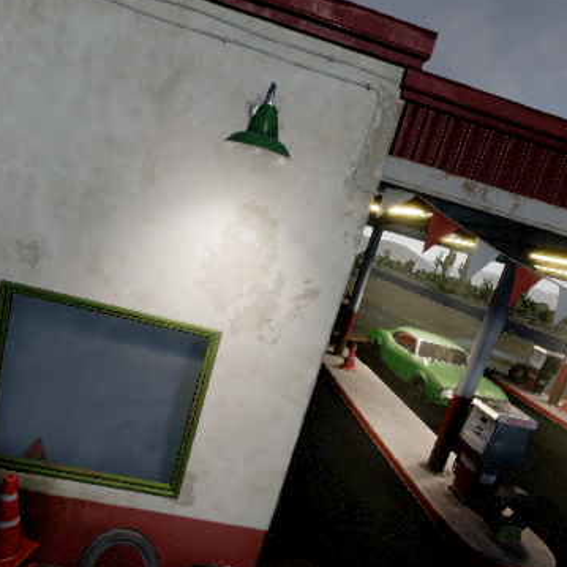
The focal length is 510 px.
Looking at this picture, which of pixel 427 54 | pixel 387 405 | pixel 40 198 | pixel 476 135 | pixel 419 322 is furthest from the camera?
pixel 419 322

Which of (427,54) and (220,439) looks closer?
(427,54)

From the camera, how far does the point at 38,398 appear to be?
155 inches

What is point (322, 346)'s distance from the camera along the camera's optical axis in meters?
4.26

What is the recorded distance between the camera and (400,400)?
1196cm

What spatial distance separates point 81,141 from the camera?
144 inches

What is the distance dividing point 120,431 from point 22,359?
1.00 meters

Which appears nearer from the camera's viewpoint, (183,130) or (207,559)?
(183,130)

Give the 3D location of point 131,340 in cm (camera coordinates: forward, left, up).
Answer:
(401, 125, -47)

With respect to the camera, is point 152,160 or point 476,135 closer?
point 152,160

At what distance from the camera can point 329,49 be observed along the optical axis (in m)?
3.87

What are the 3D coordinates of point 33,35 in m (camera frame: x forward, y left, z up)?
(3.49, 1.71, 1.67)

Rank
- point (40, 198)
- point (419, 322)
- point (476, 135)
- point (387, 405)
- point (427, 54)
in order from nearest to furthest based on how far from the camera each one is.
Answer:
point (40, 198) → point (427, 54) → point (476, 135) → point (387, 405) → point (419, 322)

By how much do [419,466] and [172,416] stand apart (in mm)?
5685

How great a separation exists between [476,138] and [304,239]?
155 cm

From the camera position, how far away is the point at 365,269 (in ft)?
46.5

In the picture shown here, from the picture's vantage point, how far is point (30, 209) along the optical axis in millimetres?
3659

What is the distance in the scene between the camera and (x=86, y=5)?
352 cm

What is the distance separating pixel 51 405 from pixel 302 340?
2159mm

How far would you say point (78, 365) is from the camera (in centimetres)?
396

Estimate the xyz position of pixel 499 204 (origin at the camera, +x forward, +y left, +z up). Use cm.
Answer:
(432, -172, 61)

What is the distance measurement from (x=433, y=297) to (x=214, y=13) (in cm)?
5025

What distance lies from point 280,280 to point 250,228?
480 mm
